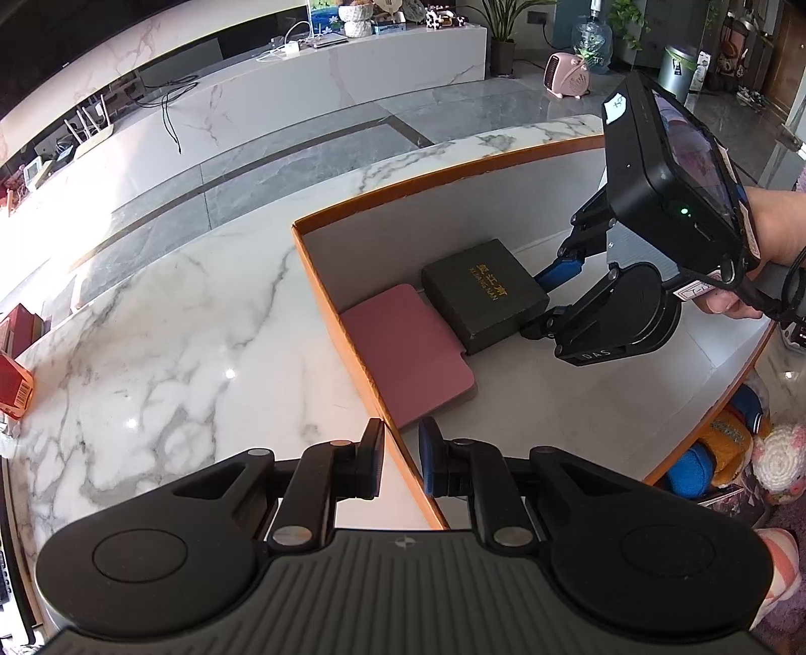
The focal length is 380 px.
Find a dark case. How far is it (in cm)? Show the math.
Pixel: (479, 287)
Edge pixels: (456, 253), (513, 333)
Size in pixels = √((513 − 456)² + (333 − 253)²) = 98 px
True size ≈ 7.9 cm
Distance = focal length × true size ÷ size in pixels = 380 × 7.9 ÷ 98 = 30.6 cm
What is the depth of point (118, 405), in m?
0.28
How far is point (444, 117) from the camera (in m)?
1.32
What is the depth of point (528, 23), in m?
1.59
